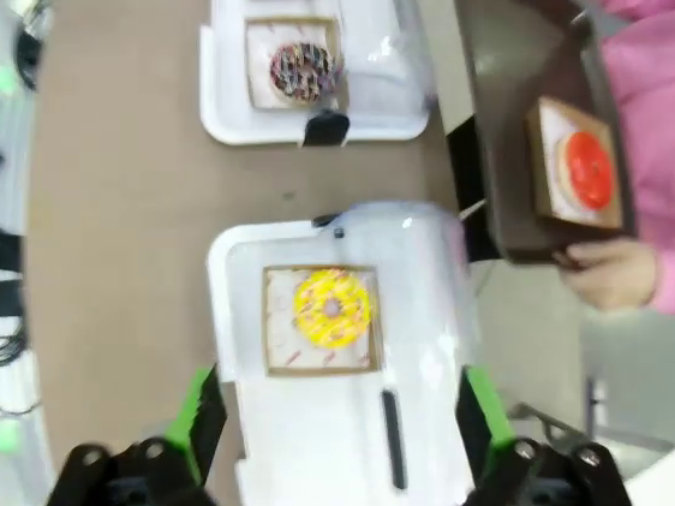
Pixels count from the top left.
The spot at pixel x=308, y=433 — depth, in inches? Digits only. 19.9
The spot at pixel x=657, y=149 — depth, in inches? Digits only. 17.6
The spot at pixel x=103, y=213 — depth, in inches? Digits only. 19.3
